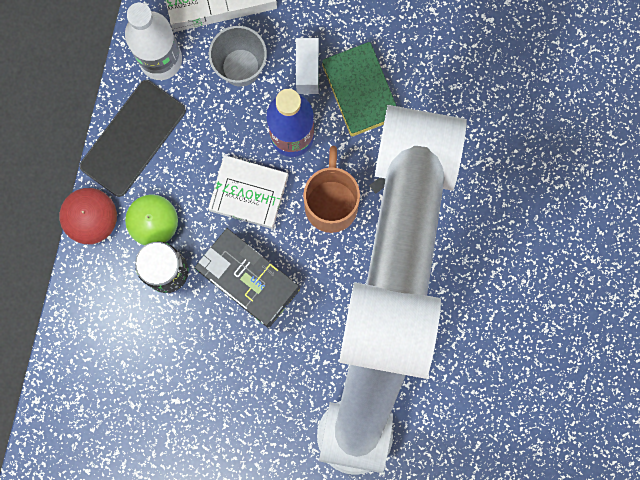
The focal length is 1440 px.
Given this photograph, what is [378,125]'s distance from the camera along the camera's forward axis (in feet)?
6.441

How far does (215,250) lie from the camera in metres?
1.879

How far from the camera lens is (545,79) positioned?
6.498 feet

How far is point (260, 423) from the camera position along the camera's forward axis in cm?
193.1

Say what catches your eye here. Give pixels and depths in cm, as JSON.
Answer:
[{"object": "sponge", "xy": [359, 88], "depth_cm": 195.1}, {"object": "box", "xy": [247, 278], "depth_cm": 187.5}]

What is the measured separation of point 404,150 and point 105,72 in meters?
0.667

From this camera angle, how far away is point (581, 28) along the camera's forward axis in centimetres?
198.8

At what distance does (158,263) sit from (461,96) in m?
0.482

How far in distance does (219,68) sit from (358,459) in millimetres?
558

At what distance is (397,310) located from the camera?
4.313 ft

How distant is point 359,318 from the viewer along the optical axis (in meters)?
1.310

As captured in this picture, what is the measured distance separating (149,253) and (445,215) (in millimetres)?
411

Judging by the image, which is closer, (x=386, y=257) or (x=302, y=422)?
(x=386, y=257)

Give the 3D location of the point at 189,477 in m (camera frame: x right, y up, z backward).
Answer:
(-0.174, -0.317, -1.923)

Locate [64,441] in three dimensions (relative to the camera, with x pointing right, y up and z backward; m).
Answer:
(-0.342, -0.270, -1.929)

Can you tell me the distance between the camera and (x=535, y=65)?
198.3cm

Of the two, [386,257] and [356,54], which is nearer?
[386,257]
